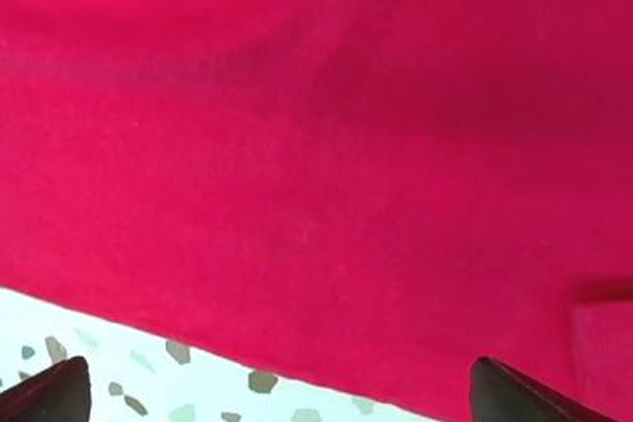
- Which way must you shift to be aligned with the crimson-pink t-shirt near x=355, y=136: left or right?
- Right
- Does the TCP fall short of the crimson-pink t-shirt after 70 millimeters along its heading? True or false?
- True
